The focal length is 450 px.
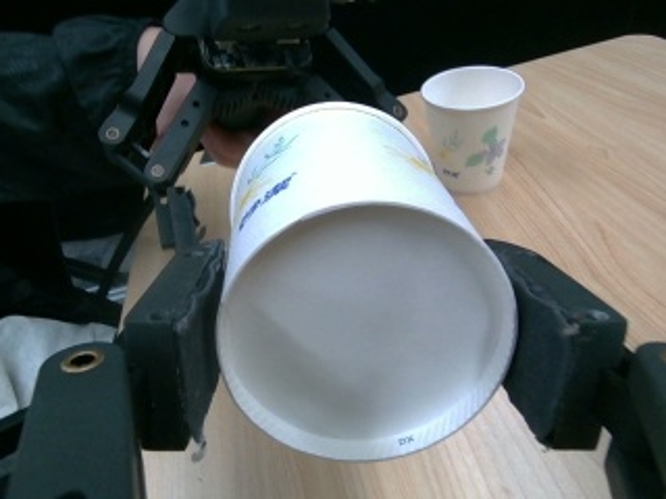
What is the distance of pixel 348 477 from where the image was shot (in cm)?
22.1

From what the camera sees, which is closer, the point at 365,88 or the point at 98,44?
the point at 365,88

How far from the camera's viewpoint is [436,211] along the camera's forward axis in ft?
0.233

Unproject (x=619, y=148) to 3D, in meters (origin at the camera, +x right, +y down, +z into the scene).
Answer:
(0.237, -0.084, 0.382)

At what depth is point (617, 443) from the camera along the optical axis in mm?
68

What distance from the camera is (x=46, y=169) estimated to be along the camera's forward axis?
30.3cm

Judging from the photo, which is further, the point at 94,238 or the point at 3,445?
the point at 94,238

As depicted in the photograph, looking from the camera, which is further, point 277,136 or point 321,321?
point 277,136

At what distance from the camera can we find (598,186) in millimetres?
352

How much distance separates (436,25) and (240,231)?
78.8cm

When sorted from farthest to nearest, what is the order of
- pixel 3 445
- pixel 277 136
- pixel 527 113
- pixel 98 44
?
1. pixel 527 113
2. pixel 98 44
3. pixel 277 136
4. pixel 3 445

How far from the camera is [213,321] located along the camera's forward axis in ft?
0.261

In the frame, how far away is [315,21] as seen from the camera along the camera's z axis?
0.577 ft

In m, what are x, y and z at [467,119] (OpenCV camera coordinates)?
(0.093, -0.091, 0.319)

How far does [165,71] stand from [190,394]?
0.163 m

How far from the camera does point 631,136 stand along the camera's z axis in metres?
0.391

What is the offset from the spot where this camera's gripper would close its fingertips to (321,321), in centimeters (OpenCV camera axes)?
(-0.6, 0.6, -3.6)

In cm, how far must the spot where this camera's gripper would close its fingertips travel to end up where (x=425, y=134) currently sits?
37.0

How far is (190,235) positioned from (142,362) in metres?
0.113

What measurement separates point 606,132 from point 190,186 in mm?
390

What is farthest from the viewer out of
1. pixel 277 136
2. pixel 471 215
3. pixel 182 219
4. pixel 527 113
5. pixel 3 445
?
pixel 527 113

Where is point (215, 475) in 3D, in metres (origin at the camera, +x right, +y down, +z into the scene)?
(-0.061, 0.118, 0.232)

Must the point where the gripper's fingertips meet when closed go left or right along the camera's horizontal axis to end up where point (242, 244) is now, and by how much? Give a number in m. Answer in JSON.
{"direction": "left", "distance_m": 0.020}

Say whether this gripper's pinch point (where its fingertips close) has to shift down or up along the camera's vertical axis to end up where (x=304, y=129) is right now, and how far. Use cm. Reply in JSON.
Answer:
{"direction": "up", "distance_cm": 3.3}

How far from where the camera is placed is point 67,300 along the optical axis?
0.388m

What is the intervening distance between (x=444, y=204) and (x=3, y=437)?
0.077 metres
